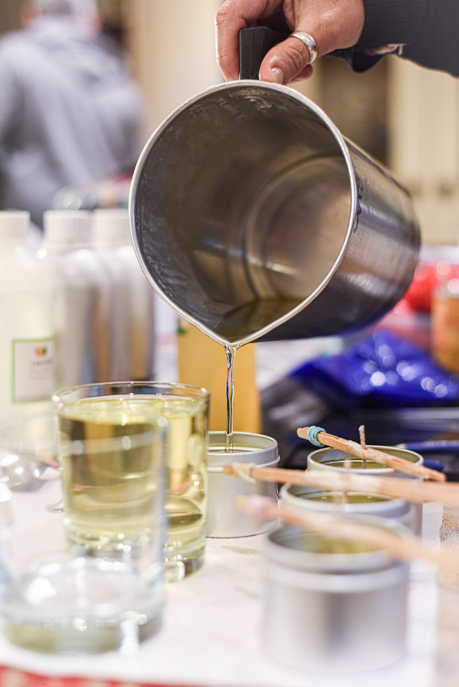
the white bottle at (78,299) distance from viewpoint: 91.5 cm
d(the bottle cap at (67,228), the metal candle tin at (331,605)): 45.9 cm
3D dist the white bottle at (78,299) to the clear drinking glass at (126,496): 33.1 cm
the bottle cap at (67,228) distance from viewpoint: 93.4 cm
